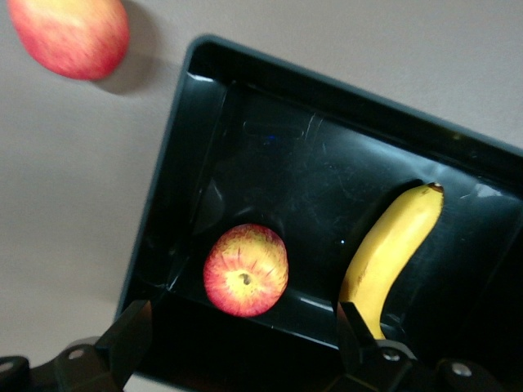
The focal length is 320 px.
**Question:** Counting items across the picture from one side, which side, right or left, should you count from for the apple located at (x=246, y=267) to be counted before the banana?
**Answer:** left

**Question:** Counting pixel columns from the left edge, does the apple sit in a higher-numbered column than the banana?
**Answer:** no

